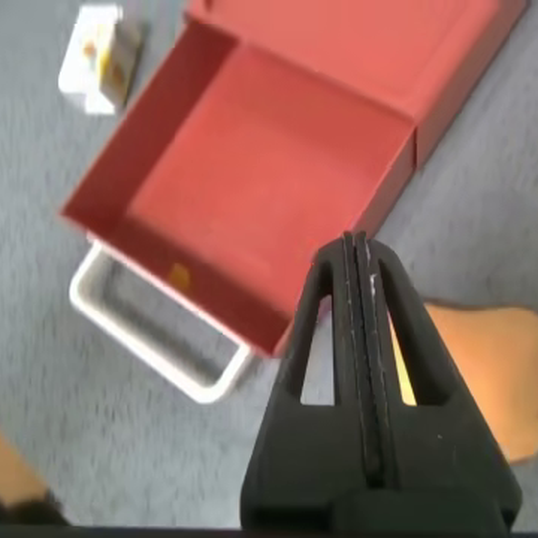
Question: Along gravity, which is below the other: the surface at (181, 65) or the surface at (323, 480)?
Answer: The one that's lower is the surface at (181, 65).

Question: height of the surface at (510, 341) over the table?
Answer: The surface at (510, 341) is 24 mm above the table.

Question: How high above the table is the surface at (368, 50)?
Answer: Measured up from the table, the surface at (368, 50) is at 74 mm.

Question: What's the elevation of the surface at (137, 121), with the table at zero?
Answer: Measured up from the table, the surface at (137, 121) is at 51 mm.

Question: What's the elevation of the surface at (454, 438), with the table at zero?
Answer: Measured up from the table, the surface at (454, 438) is at 266 mm.

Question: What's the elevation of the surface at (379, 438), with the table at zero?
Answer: Relative to the table, the height of the surface at (379, 438) is 269 mm.

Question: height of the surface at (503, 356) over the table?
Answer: The surface at (503, 356) is 24 mm above the table.

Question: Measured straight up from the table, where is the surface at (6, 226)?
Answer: Measured up from the table, the surface at (6, 226) is at 0 mm.

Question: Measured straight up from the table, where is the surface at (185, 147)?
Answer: Measured up from the table, the surface at (185, 147) is at 0 mm.

